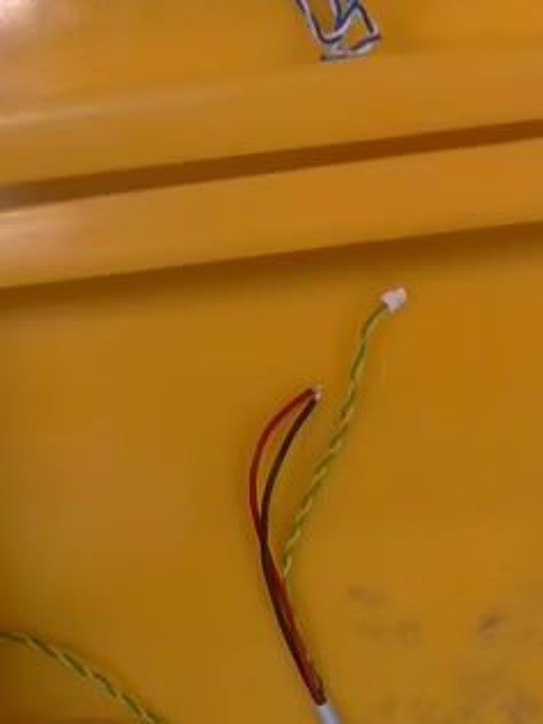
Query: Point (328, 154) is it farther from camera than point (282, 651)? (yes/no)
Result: No.
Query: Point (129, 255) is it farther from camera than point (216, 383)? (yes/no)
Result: No.
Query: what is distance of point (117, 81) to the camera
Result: 22.8 cm.
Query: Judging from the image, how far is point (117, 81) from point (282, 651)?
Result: 16.1 cm.
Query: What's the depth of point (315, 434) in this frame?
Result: 24.3 cm.
